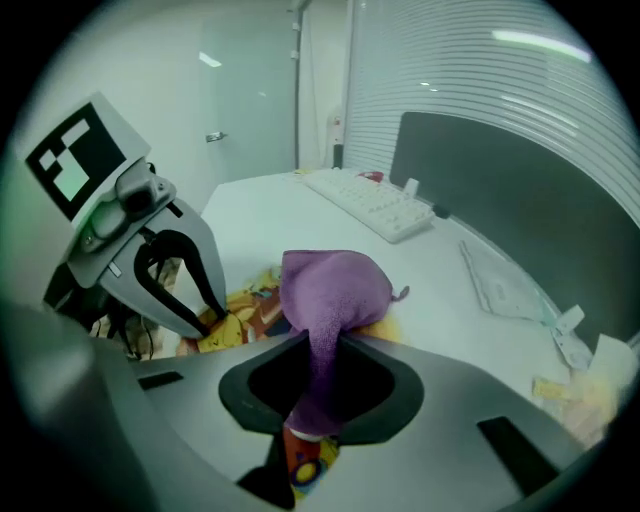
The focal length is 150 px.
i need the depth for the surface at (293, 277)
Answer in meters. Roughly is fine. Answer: Estimated at 0.14 meters.
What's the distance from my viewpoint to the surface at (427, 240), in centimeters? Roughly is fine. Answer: Maybe 25 centimeters.
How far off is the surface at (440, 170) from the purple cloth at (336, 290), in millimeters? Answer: Estimated: 443 millimeters.
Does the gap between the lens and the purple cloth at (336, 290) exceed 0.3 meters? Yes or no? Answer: no
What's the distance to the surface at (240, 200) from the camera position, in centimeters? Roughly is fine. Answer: About 37 centimeters from the camera.
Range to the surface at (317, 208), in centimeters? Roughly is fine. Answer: The surface at (317, 208) sits about 33 centimeters away.
